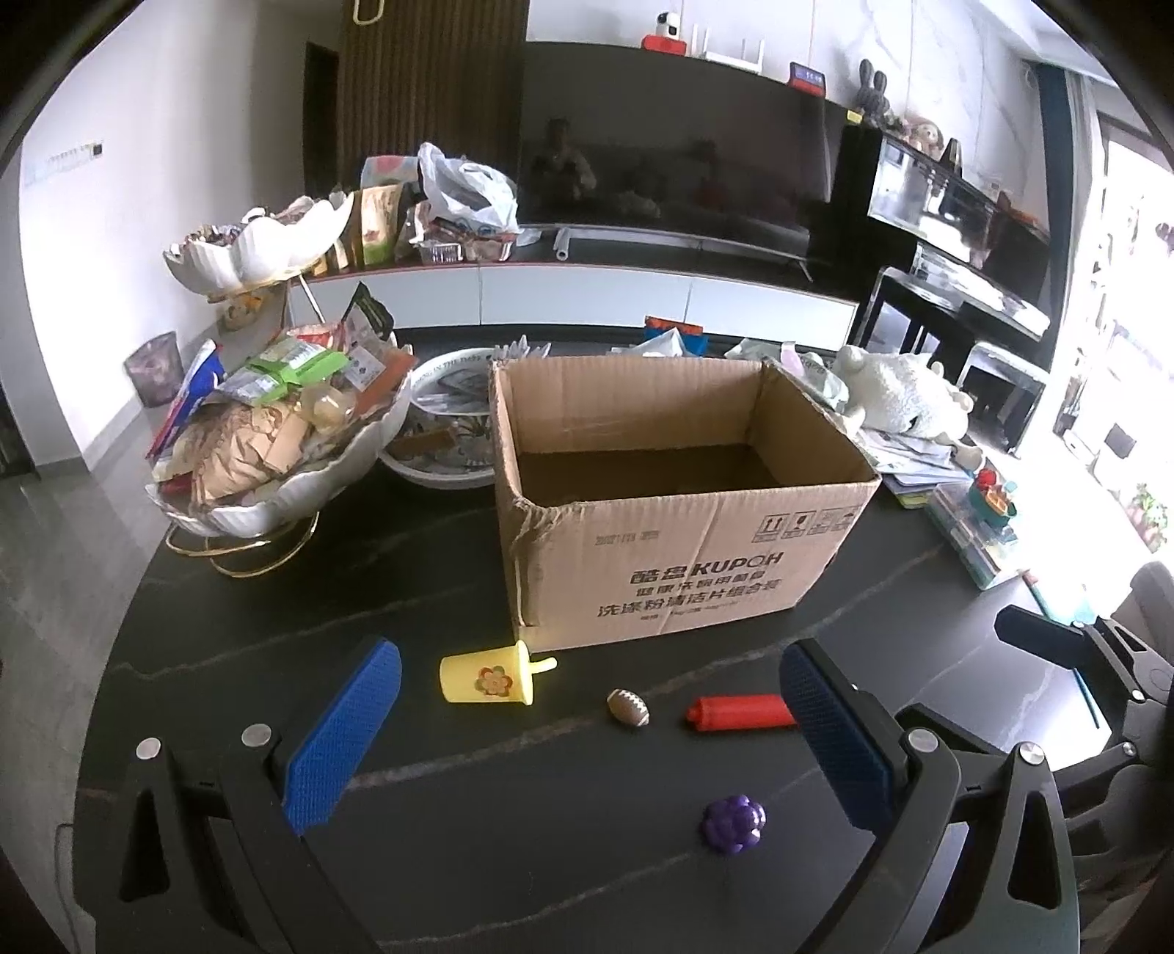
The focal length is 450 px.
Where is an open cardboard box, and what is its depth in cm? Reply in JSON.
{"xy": [682, 507], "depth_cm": 22.1}
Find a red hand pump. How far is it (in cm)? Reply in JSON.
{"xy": [741, 713], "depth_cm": 26.9}
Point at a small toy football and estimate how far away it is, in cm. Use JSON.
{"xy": [627, 707], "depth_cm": 27.2}
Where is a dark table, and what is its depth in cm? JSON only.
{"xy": [456, 866], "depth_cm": 20.0}
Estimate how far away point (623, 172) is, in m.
1.207
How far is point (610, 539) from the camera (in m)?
0.227
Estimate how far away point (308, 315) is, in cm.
116.9
